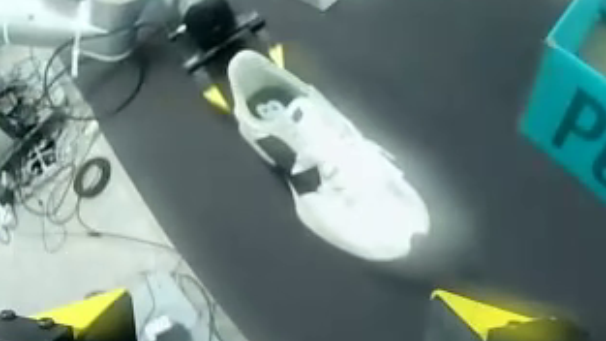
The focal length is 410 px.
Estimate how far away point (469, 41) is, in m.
0.541
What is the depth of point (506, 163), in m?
0.439
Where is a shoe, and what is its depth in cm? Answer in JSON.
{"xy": [353, 194], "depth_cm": 39.3}
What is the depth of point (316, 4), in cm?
64.0
